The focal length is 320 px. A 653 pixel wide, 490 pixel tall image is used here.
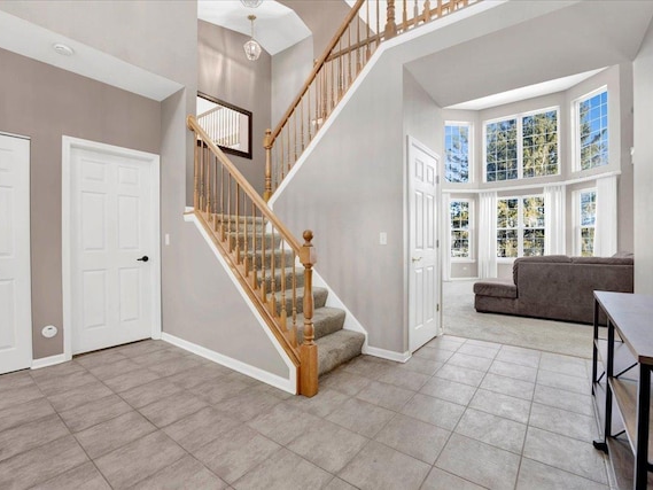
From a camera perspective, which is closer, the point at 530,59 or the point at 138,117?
the point at 530,59

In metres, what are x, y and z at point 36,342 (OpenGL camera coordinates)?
(-2.65, -0.89, -2.90)

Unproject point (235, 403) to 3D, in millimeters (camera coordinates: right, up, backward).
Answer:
(-650, -1133, -2297)

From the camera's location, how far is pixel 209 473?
1613mm

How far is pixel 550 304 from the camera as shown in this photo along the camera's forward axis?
4.60 metres

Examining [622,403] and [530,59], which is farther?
[530,59]

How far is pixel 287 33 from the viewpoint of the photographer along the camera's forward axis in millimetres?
5490

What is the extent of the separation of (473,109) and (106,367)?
33.3 ft

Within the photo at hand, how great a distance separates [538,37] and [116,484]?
4.06 metres

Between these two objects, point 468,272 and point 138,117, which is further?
point 468,272

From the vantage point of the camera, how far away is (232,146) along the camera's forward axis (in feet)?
18.0

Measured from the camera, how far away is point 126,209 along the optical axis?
3.57m

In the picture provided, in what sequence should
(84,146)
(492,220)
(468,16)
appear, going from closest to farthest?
(468,16) → (84,146) → (492,220)

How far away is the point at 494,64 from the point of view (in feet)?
9.87

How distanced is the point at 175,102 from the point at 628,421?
439cm

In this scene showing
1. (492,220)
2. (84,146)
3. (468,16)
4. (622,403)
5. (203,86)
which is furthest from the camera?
(492,220)

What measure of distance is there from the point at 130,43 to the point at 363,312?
136 inches

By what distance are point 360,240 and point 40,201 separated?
303cm

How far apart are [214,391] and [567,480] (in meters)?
2.22

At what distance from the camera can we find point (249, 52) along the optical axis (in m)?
4.64

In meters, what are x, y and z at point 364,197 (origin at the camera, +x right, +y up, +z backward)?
(0.39, 0.48, -3.30)

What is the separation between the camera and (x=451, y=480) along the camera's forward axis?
5.20 ft

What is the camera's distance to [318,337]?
308 cm
